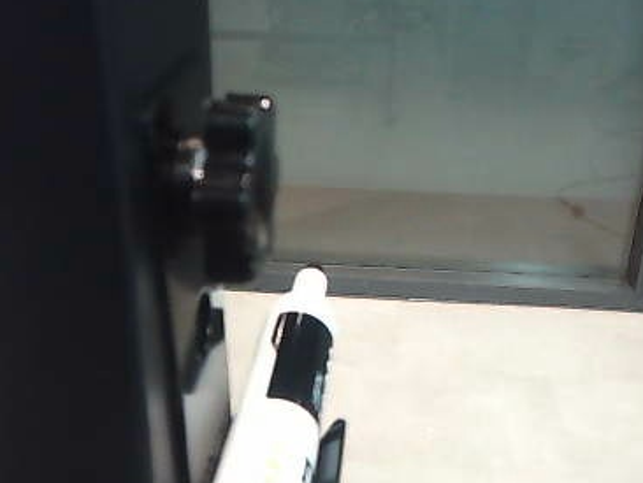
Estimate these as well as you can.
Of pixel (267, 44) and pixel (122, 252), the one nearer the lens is pixel (122, 252).
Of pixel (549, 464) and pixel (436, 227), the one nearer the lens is pixel (549, 464).
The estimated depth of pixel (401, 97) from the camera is 1.6m.
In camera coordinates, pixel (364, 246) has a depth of 1.8m.
